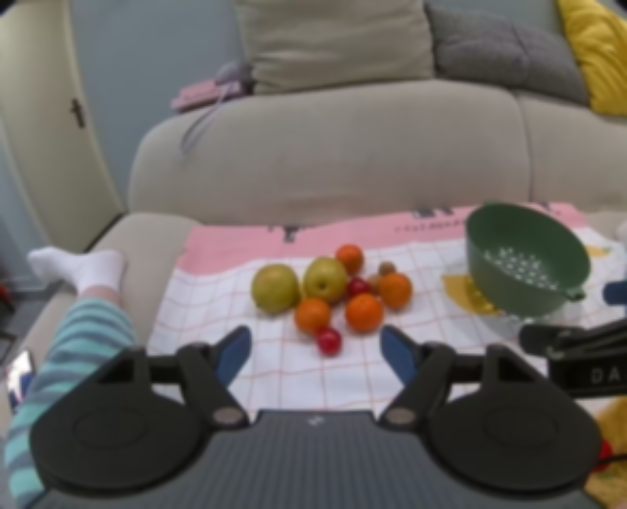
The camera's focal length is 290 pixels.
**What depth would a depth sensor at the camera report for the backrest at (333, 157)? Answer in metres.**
It's roughly 0.549 meters from the lens.

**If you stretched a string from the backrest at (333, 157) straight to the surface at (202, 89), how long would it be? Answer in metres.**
Estimated: 0.397 meters.

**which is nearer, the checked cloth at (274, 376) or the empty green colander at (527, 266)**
The checked cloth, I think.

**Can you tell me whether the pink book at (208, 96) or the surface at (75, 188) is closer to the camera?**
The pink book at (208, 96) is closer.

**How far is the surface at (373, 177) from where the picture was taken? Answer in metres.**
The surface at (373, 177) sits about 0.554 meters away.

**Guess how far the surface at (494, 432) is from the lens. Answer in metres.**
About 0.047 meters.

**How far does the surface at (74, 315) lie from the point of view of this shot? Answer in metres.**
Its depth is about 0.250 meters.

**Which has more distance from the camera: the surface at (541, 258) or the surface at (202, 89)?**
The surface at (202, 89) is more distant.

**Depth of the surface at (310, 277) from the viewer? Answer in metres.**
I'd estimate 0.369 meters.

